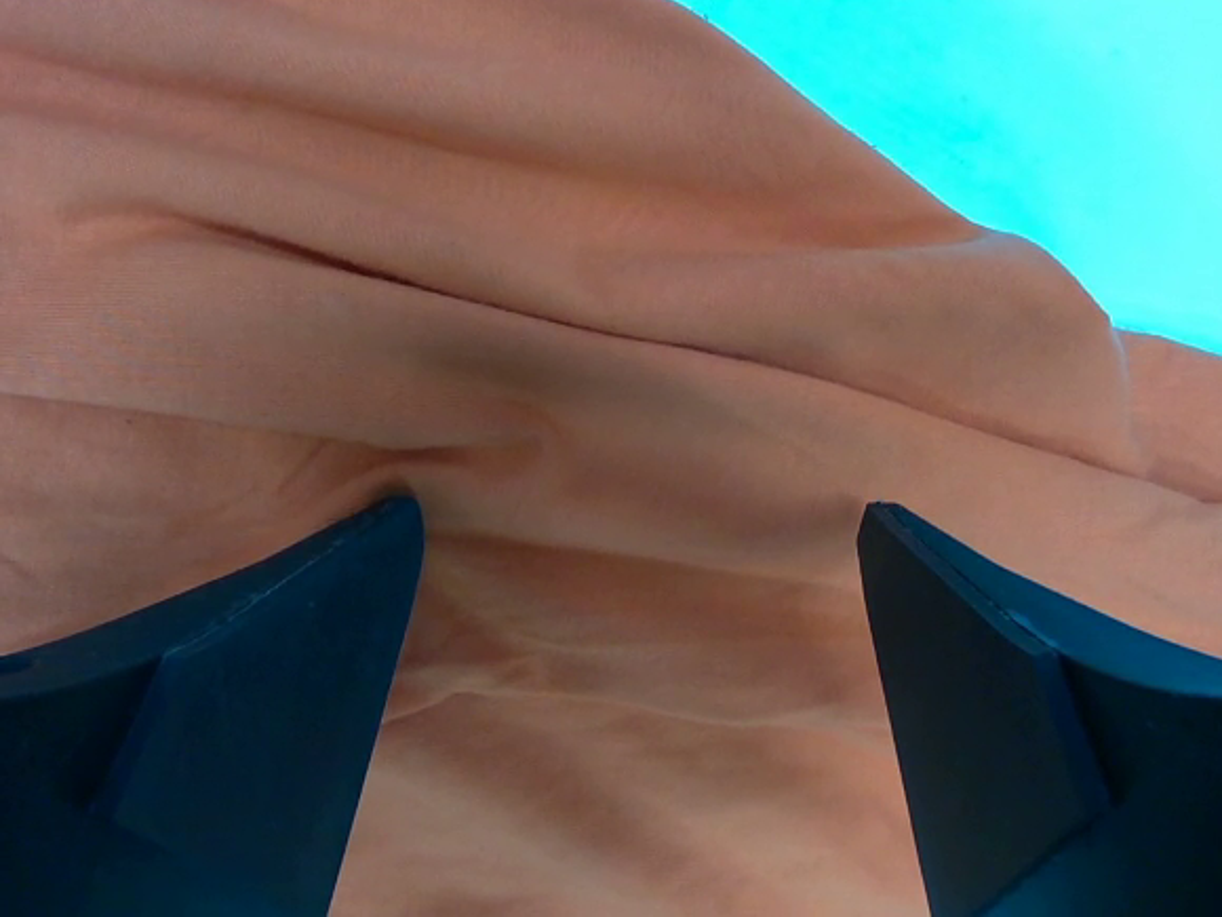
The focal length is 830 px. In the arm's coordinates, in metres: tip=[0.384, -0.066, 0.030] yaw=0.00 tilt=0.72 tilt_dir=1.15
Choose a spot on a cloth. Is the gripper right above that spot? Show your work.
Cloth: pixel (390, 201)
Where the gripper would land: (627, 509)
Gap right in the picture ≈ -0.038 m
Gap up in the picture ≈ 0.055 m
Picture right, in the arm's axes = (cos(yaw), sin(yaw)) = (cos(0.00), sin(0.00)) = (1.000, 0.000)
Picture up, in the arm's axes = (-sin(yaw), cos(yaw)) = (0.000, 1.000)
Move = gap right × picture right + gap up × picture up = -0.038 × (1.000, 0.000) + 0.055 × (0.000, 1.000) = (-0.038, 0.055) m
Target = tip + move = (0.384, -0.066) + (-0.038, 0.055) = (0.346, -0.011) m
Distance to move = √((-0.038)² + 0.055²) = 0.067 m
Lined up (within 0.02 m)? 0.067 ≥ 0.02, so no
